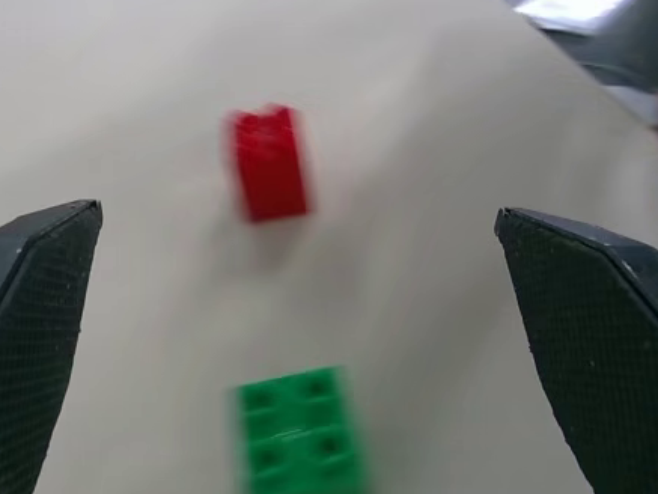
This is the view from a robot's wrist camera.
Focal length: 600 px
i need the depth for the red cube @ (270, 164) 25.7 centimetres
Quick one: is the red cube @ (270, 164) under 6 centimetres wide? Yes
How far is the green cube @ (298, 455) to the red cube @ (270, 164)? 13.3 centimetres
